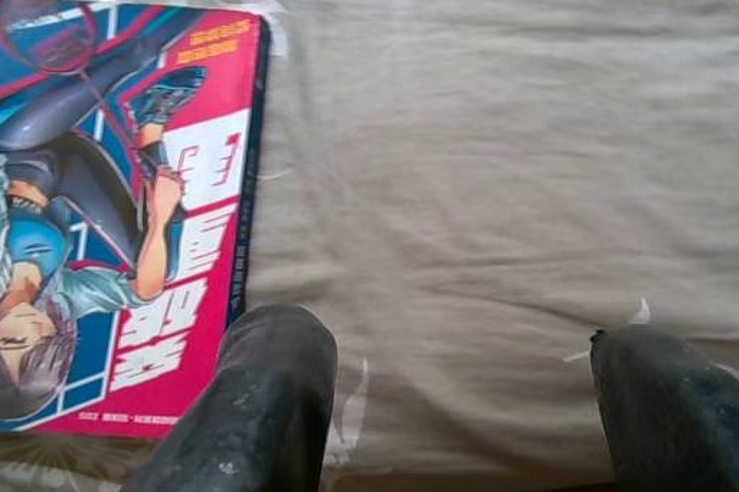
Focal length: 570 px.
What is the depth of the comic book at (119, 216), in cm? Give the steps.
True span ≈ 20.7 cm
Edges: (109, 433), (129, 5)
Span in pixels = √((129 - 109)² + (433 - 5)²) = 428 px
Depth = focal length · true span / span in pixels = 570 · 20.7 / 428 = 27.6 cm
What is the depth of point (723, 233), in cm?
29.0
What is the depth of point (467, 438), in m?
0.291
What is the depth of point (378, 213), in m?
0.281
